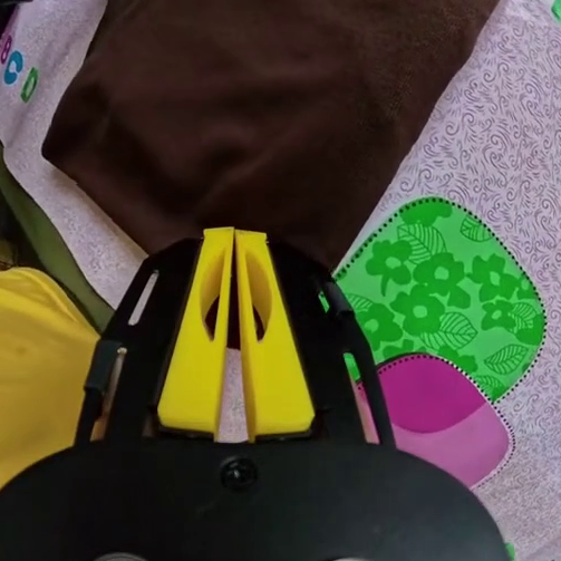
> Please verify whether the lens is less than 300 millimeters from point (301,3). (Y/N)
Y.
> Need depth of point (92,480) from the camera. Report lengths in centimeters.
Depth: 4.3 centimeters.
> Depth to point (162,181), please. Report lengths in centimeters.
19.8 centimeters from the camera.
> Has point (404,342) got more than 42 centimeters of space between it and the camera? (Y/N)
N.
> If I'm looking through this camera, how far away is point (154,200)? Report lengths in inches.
Roughly 8.3 inches.
